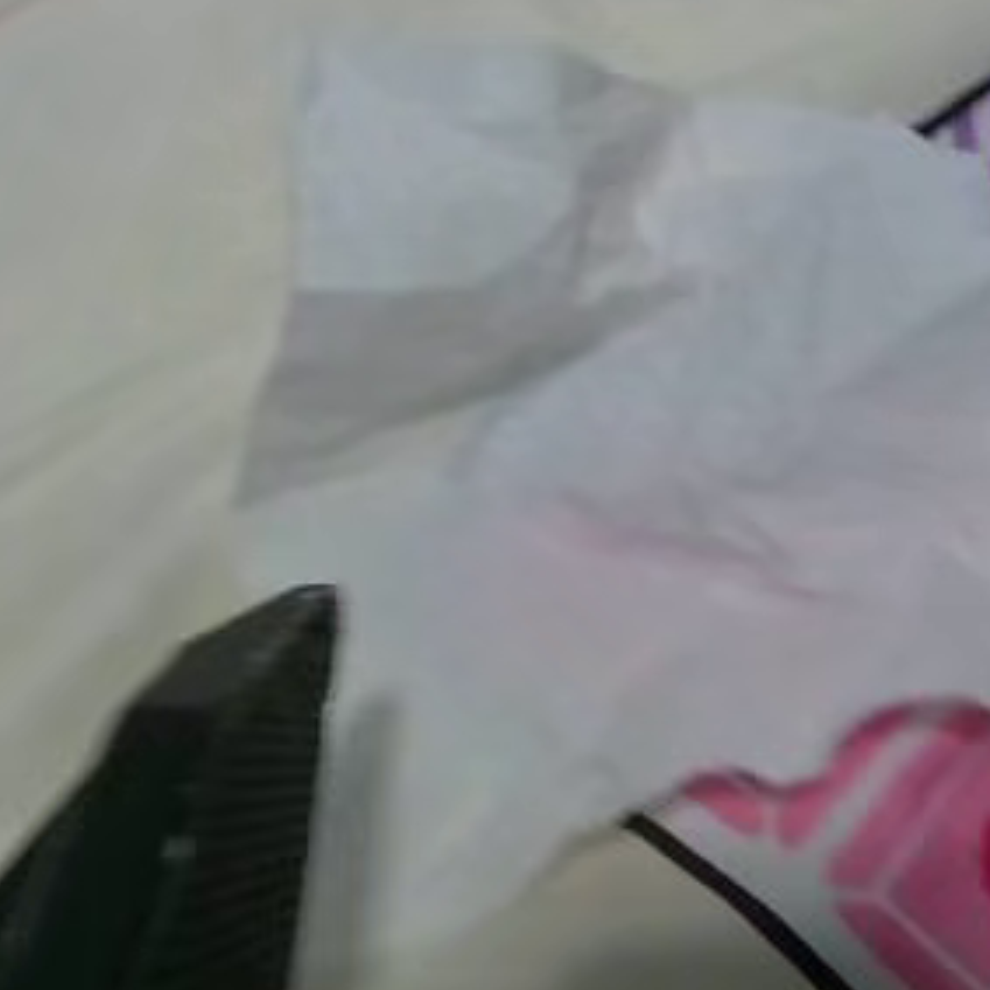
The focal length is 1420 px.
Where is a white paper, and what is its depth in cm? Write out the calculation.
Location: (669, 456)
Edges: (489, 50), (757, 771)
Apparent span = sqrt((757 - 489)**2 + (771 - 50)**2) = 769 px
Real span ~ 8.4 cm
Depth = focal length * real span / apparent span = 1420 * 8.4 / 769 = 15.5 cm
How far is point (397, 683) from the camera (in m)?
0.143
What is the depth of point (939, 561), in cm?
14.7
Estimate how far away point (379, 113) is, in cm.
14.9
